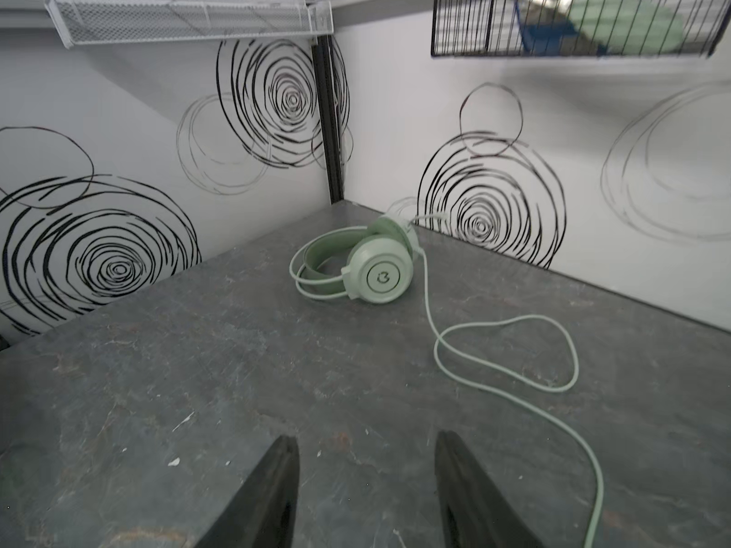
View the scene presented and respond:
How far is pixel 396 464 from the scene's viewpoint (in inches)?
11.82

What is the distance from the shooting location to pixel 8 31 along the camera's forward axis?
16.21 inches

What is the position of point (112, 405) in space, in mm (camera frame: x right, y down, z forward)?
(-307, 149, 372)

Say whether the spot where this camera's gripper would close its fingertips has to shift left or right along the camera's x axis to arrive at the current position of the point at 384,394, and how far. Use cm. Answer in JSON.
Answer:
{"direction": "right", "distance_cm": 2.4}

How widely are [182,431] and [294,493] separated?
0.325 metres

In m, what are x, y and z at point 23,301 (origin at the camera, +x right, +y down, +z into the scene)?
(-0.572, 0.042, 0.512)

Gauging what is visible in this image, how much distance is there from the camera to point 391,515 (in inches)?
10.53

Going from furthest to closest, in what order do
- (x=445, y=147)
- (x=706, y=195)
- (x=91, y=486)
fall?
1. (x=445, y=147)
2. (x=706, y=195)
3. (x=91, y=486)

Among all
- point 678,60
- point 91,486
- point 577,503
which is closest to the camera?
point 577,503

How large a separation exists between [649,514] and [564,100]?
1.610 feet

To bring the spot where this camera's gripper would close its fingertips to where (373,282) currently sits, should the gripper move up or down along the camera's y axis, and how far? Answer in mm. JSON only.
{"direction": "up", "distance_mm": 38}

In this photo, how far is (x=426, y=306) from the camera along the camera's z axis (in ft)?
1.571

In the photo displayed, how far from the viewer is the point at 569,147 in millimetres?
487

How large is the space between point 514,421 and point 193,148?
0.699m

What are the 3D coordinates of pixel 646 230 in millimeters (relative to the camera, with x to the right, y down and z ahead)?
(419, -61, 455)

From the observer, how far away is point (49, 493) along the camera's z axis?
0.297 m

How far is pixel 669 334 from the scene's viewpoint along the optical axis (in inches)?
15.96

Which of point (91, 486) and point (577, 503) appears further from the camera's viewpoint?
point (91, 486)

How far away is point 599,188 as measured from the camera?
479 mm

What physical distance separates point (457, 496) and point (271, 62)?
80.2cm

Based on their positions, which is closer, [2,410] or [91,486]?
[91,486]

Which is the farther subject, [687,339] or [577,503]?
[687,339]

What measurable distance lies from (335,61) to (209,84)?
1.020 ft

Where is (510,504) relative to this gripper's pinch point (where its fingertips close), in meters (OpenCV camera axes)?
(0.128, 0.139, 0.174)

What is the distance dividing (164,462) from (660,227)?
0.691 meters

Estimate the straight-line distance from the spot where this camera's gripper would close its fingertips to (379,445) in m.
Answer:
0.249

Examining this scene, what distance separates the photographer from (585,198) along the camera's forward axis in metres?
0.496
